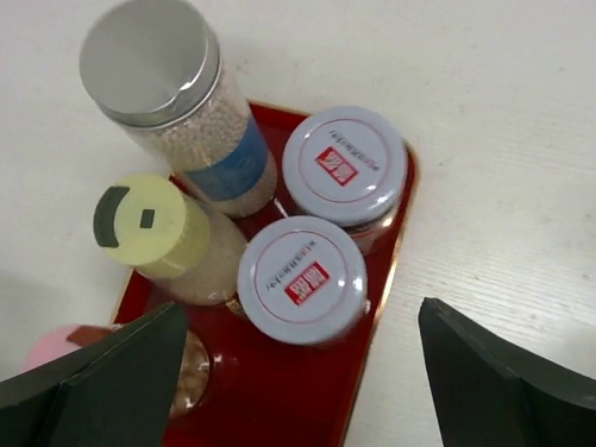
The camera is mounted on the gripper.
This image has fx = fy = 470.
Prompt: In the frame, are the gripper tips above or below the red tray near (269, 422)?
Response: Above

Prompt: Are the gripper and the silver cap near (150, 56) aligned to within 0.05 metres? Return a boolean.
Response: False

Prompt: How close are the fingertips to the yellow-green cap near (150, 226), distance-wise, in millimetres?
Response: 110 millimetres

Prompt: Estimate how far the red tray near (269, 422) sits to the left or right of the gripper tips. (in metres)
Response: 0.026 metres left

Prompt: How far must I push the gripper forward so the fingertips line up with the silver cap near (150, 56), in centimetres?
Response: 10.5 centimetres

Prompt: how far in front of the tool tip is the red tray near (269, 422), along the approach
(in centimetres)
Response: 2.8 centimetres

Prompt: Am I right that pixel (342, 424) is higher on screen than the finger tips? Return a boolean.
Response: False

